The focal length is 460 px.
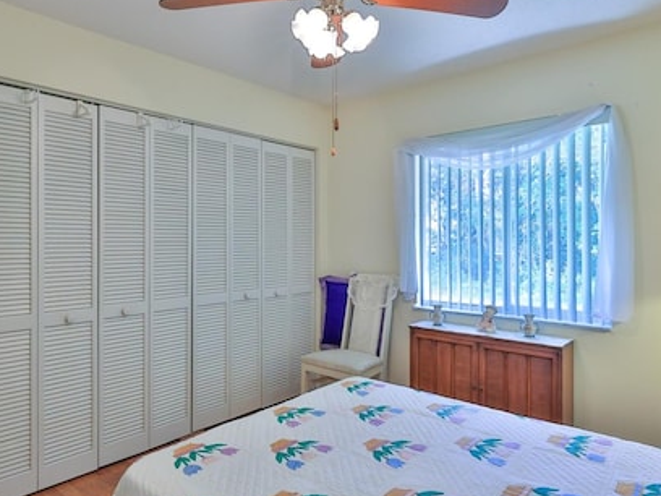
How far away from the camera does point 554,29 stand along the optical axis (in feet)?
8.18

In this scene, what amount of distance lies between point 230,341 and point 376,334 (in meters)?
1.05

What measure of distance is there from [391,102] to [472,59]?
756mm

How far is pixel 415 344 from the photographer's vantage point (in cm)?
306

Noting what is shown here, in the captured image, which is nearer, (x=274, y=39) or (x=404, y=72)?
(x=274, y=39)

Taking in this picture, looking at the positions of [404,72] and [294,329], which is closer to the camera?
[404,72]

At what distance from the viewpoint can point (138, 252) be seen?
8.68 ft

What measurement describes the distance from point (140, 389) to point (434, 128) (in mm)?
2577

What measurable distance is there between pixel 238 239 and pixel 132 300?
2.85 ft

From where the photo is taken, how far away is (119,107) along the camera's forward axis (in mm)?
2533

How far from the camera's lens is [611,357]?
2.67 metres

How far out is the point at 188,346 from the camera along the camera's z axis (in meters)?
2.94

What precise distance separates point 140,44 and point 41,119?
707mm

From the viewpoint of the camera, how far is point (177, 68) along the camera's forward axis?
277 centimetres

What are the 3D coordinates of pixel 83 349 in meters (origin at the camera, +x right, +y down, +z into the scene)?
(-1.34, 0.55, 2.42)

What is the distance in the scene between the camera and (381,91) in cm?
347

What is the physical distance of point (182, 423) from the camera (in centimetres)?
292

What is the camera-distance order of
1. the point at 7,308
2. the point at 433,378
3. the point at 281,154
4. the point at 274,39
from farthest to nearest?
1. the point at 281,154
2. the point at 433,378
3. the point at 274,39
4. the point at 7,308

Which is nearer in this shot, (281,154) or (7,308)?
(7,308)

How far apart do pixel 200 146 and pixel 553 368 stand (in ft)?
8.08

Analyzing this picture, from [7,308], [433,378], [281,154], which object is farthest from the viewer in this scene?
[281,154]

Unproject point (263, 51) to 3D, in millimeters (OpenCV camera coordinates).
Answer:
(-402, -1159, 2679)

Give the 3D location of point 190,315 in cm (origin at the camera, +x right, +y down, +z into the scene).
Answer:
(-91, 43, 294)
